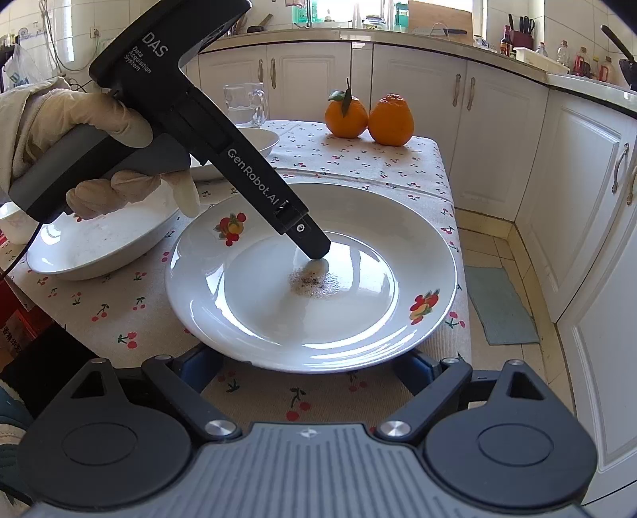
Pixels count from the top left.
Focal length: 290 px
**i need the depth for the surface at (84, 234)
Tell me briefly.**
From the viewpoint of this photo, the surface at (84, 234) is 24.7cm away.

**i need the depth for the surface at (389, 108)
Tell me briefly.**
From the viewpoint of this photo, the surface at (389, 108) is 42.0cm away.

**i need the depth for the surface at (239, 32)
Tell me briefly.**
From the viewpoint of this photo, the surface at (239, 32) is 130.1cm away.

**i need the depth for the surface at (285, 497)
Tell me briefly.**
From the viewpoint of this photo, the surface at (285, 497) is 3.9cm away.

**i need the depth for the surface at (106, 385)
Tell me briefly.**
From the viewpoint of this photo, the surface at (106, 385) is 6.3cm away.

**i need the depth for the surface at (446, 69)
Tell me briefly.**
From the viewpoint of this photo, the surface at (446, 69) is 85.3cm away.

